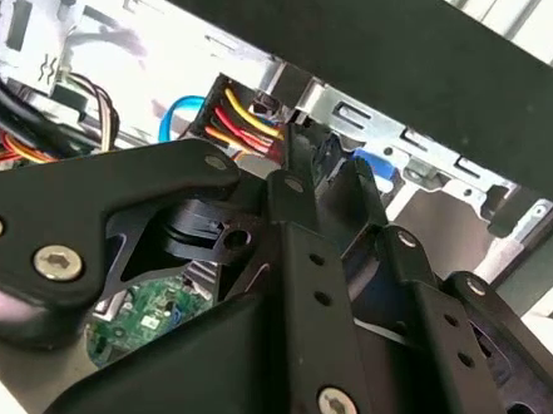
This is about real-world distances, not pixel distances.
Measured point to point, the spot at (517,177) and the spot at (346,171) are 5.8 centimeters apart.
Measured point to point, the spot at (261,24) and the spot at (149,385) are 10.5 centimeters apart.
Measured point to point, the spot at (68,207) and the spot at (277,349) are 4.0 centimeters apart.
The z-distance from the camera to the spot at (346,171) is 15.5 centimeters.
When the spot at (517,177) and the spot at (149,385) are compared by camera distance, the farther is the spot at (517,177).
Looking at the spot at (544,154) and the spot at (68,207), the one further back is the spot at (544,154).
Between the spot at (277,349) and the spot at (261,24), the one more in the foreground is the spot at (277,349).
